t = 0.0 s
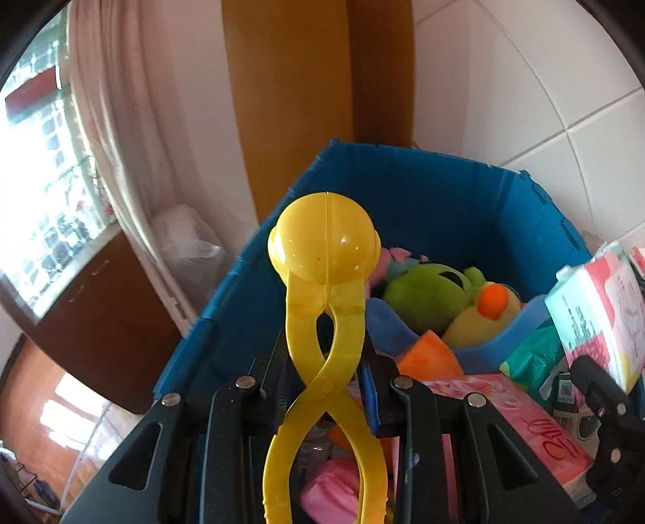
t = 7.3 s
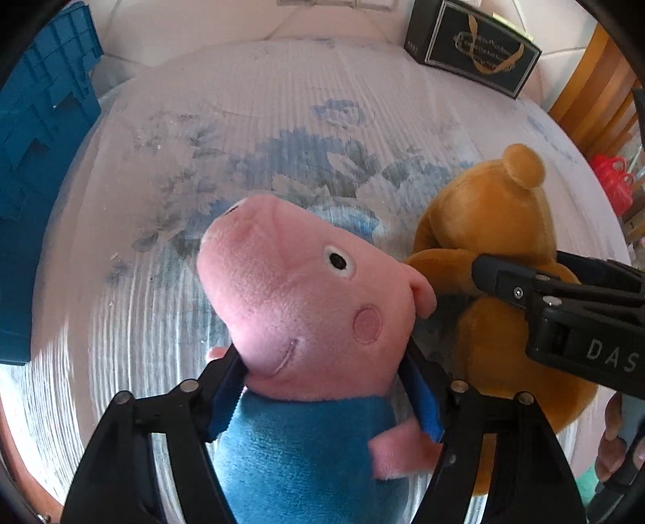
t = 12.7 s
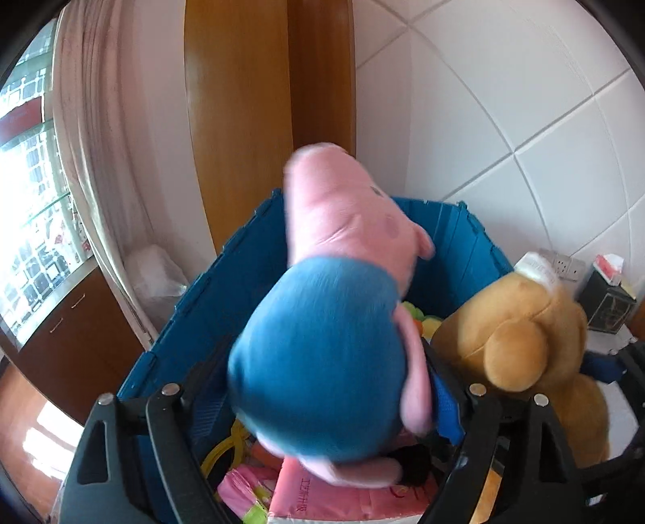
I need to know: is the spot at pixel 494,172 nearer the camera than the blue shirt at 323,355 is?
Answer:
no
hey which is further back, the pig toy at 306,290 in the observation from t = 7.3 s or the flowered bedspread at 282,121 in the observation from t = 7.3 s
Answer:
flowered bedspread
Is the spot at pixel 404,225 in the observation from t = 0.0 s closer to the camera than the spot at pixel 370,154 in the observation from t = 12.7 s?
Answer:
yes
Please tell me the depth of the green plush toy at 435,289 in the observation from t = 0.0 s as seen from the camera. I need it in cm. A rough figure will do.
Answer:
30
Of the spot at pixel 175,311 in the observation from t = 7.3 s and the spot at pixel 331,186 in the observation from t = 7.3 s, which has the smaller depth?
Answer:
spot at pixel 175,311 in the observation from t = 7.3 s
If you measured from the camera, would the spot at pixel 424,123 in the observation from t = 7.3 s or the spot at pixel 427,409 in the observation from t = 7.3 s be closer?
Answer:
spot at pixel 427,409 in the observation from t = 7.3 s
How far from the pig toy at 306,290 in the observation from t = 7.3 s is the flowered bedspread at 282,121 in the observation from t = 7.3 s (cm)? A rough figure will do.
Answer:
24
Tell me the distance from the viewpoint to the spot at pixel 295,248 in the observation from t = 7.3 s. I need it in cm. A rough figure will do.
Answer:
9
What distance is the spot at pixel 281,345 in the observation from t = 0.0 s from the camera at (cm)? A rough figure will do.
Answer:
10
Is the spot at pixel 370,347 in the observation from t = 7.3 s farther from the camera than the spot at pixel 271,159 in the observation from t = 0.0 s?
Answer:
no
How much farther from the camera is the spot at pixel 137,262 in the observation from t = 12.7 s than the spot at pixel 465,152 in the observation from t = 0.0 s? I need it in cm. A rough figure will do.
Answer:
35
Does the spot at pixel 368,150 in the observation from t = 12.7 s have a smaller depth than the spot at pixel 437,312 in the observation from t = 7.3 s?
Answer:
no
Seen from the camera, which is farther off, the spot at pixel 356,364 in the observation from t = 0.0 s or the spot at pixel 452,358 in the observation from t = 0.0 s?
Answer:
spot at pixel 452,358 in the observation from t = 0.0 s
